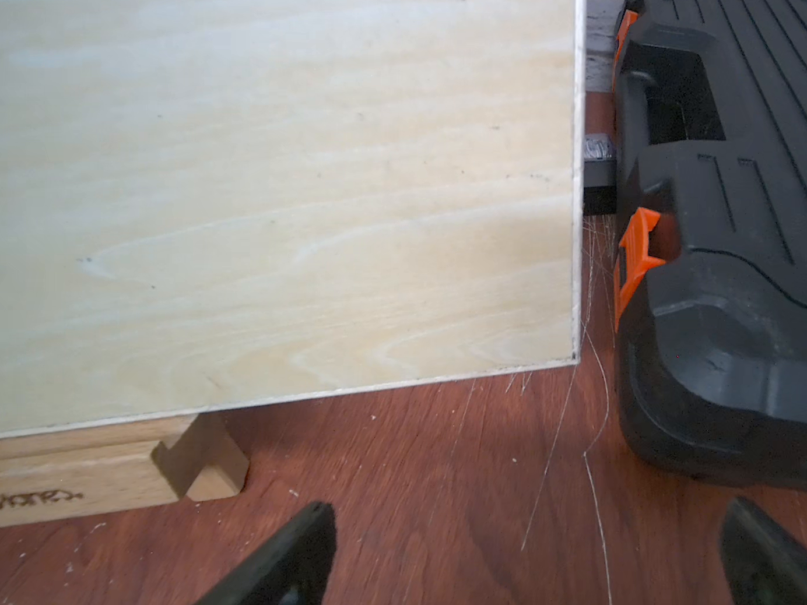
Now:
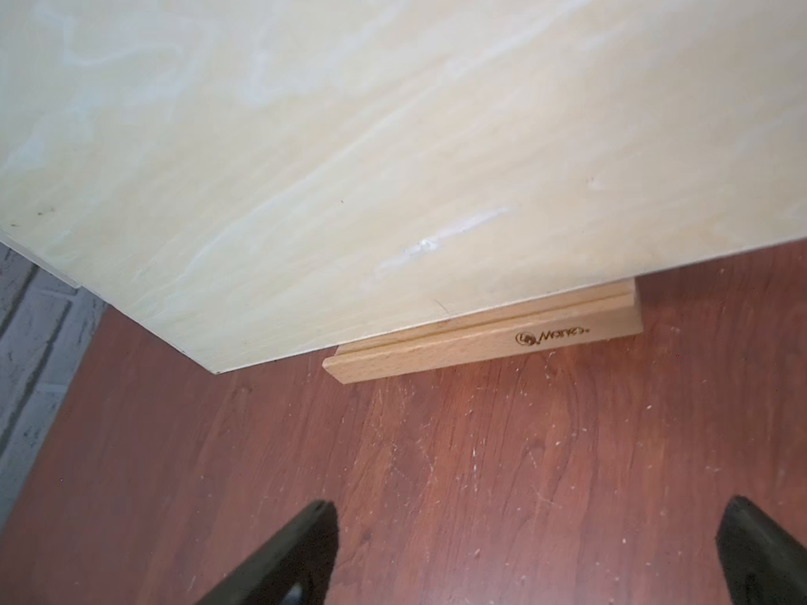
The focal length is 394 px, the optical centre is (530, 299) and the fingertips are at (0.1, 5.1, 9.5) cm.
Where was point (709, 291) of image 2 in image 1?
[351, 441]
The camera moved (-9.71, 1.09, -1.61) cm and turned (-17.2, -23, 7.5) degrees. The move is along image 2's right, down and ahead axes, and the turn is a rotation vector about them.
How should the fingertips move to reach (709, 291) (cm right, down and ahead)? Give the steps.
In image 1: (351, 441)
Lens distortion: small
With the camera's turn undone = (351, 441) rotated by (17.2, 23, -7.5) degrees = (535, 319)
Shift in x = 535 - 709 = -174 px
Pixels from centre = 535 - 530 = 5 px
Depth = (focal length * move right - pixels from centre * move ahead) / shift = (394 * (-9.71) - 5 * (-1.61)) / (-174) = (-3825.74 - (-8.05)) / (-174) = -3817.69 / (-174) = 21.9 cm
Right of the camera = (x - centre x) * depth / focal length = (709 - 530) * 21.9 / 394 = 9.9 cm
Down from the camera = (y - centre y) * depth / focal length = (291 - 299) * 21.9 / 394 = -0.4 cm
Offset = (right, down, depth) - fingertips = (9.9, -0.4, 21.9) - (0.1, 5.1, 9.5) = (9.8, -5.5, 12.4) cm
Would the fingertips close on that exact spot? no
